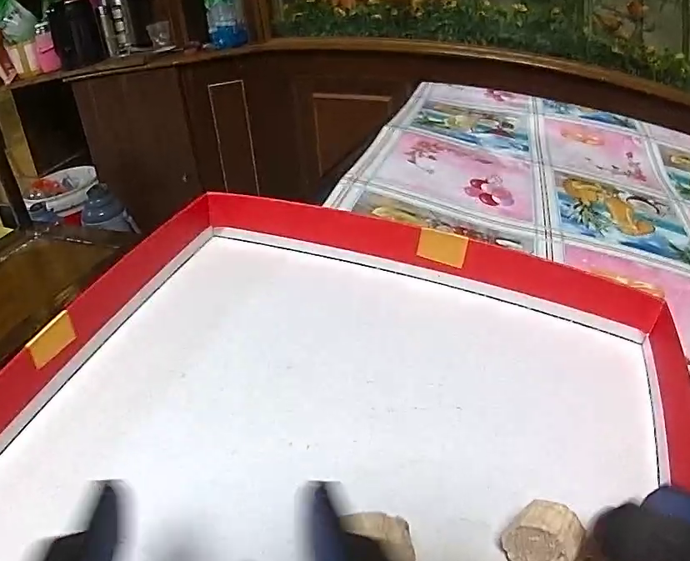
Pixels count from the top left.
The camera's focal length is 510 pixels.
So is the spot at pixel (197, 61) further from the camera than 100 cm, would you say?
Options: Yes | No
Yes
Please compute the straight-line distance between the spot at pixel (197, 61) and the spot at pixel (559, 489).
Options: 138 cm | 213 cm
138 cm
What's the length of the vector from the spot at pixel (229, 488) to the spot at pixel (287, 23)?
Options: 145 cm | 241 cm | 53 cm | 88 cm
145 cm
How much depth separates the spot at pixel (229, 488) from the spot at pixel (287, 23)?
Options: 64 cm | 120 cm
120 cm
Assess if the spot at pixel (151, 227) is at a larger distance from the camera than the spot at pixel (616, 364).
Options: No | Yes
Yes
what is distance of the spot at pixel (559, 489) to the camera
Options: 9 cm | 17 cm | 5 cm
17 cm
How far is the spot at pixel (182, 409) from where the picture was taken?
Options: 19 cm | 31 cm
19 cm
